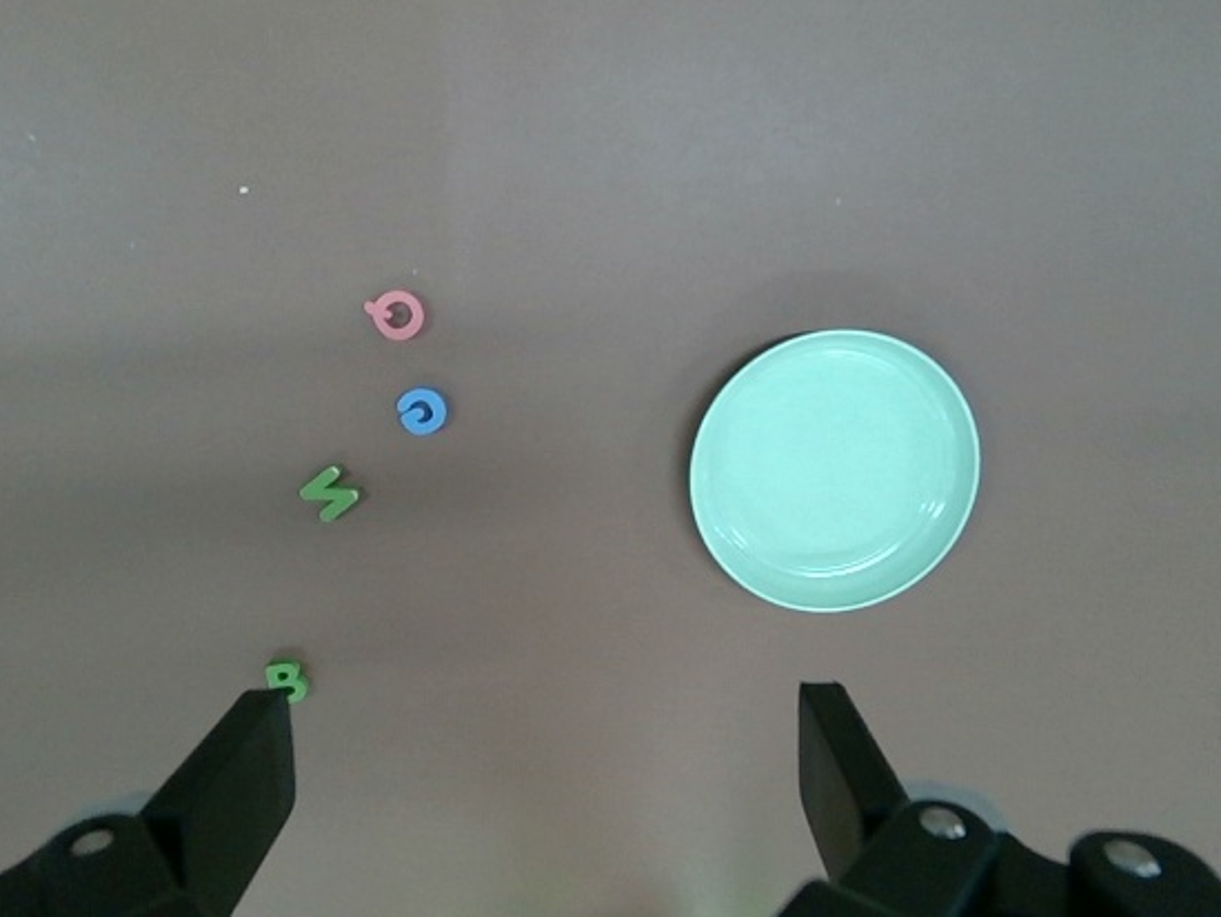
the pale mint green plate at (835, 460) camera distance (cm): 59.8
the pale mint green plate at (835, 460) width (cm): 19.6
